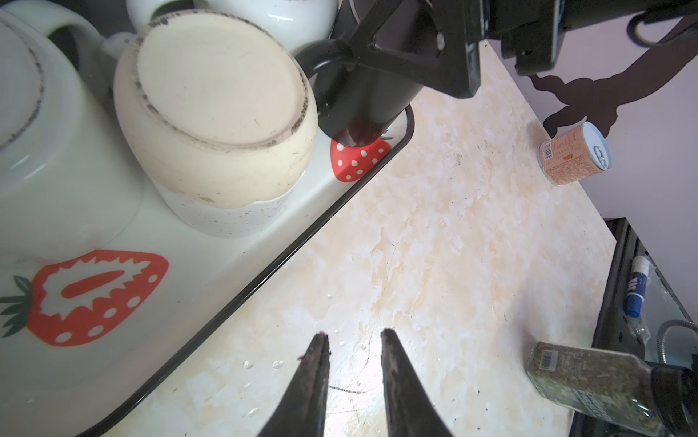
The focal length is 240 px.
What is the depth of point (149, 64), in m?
0.090
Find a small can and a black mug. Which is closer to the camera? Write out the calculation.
Small can: pixel (574, 155), depth: about 36.1 cm
Black mug: pixel (362, 102), depth: about 18.8 cm
Comparison: 18.8 < 36.1
Answer: black mug
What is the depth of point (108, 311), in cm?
13.6
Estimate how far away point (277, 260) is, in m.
0.171
